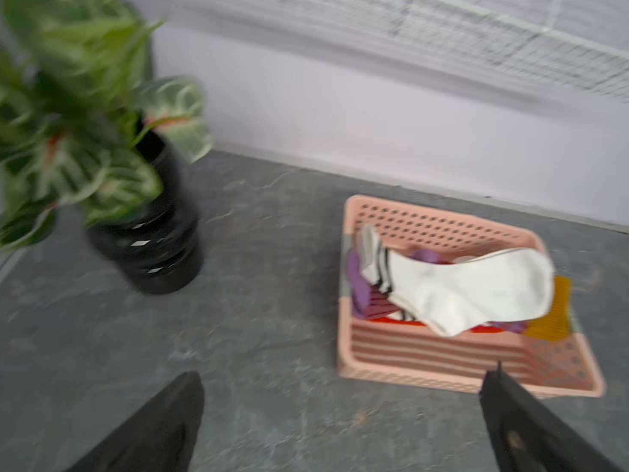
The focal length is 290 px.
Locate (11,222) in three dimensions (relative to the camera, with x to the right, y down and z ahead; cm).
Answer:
(-18.8, -0.8, 19.3)

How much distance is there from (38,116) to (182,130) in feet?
0.237

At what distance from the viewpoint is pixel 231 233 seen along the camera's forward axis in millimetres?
434

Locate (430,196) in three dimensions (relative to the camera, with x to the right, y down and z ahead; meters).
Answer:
(0.228, -0.072, 0.544)

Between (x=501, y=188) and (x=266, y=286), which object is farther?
(x=501, y=188)

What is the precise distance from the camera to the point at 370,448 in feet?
1.019

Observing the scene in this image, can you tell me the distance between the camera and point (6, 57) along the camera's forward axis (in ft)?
0.502

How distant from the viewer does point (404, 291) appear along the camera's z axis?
1.159 feet

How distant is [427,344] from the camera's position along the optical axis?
38.1 centimetres

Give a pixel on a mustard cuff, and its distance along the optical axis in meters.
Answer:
(551, 316), 0.344 meters

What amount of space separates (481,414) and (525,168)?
0.431 meters

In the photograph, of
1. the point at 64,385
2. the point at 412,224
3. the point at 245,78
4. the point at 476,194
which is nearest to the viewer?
the point at 64,385

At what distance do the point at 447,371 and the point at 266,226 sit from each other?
1.030ft

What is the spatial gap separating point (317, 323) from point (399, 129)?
1.149 feet

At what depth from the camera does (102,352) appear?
0.328 meters

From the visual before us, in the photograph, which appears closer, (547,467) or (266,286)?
(547,467)

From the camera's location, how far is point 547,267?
0.357 meters

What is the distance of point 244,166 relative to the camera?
0.512 m
